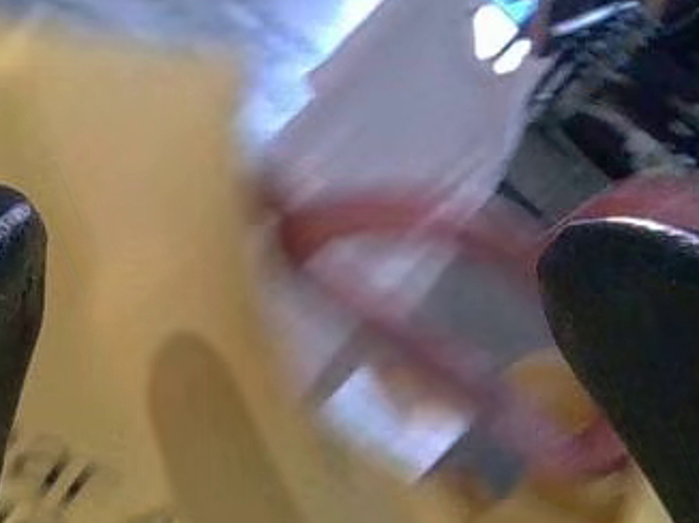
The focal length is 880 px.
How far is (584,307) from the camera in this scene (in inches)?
4.08

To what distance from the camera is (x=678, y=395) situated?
8.7 centimetres

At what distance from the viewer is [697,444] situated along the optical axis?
3.35 inches

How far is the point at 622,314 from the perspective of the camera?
0.313ft

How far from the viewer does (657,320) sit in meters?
0.09

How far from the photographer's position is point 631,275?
0.09m
